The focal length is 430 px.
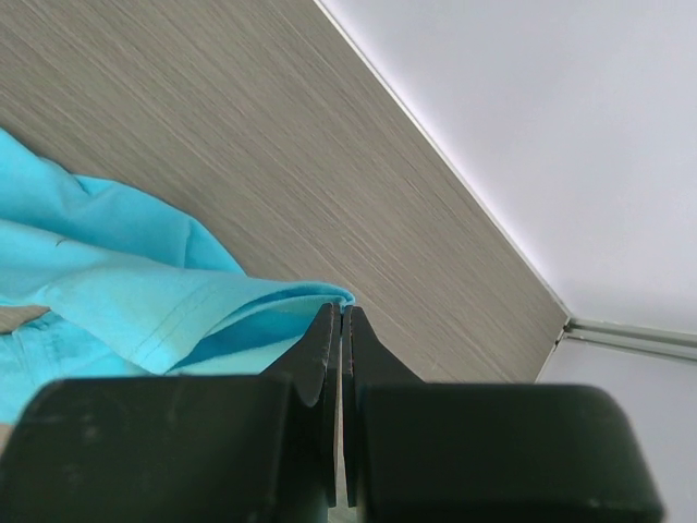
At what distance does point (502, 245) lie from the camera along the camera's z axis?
581 millimetres

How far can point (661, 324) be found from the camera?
0.562 meters

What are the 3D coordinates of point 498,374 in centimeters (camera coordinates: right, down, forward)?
(20.3, 15.5, 58.3)

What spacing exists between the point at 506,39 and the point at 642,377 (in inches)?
18.95

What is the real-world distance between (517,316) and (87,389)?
624 millimetres

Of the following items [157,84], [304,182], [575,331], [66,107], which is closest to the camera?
[66,107]

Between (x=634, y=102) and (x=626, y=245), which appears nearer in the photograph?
(x=634, y=102)

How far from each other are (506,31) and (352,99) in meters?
0.168

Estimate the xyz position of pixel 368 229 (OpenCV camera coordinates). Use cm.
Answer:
(2.1, -3.5, 47.9)

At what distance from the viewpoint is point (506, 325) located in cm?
58.9

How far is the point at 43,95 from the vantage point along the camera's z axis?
0.334m

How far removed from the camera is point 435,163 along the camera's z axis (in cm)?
52.2

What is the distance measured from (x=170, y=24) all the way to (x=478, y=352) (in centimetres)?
50.5

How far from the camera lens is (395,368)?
8.8cm

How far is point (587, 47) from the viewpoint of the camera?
337 millimetres

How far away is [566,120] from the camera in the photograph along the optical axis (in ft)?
1.314

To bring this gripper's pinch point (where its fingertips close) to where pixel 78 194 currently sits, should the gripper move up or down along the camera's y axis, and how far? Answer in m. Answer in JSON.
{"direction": "up", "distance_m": 0.071}

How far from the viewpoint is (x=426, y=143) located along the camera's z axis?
0.515 metres

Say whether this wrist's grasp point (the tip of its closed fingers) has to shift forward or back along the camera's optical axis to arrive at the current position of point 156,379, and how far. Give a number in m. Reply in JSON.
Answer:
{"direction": "back", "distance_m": 0.114}

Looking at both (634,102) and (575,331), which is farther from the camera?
(575,331)

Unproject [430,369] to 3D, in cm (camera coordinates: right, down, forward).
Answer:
(9.9, 13.4, 52.6)

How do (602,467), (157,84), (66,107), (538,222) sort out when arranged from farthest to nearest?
(538,222) > (157,84) > (66,107) > (602,467)

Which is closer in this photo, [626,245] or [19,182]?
[19,182]

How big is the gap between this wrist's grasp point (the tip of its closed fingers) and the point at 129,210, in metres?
0.275

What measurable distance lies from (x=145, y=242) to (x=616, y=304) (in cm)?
59.1

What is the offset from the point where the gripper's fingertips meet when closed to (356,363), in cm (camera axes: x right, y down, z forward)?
(0.4, 0.4, -5.9)

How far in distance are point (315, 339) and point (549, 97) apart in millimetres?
385
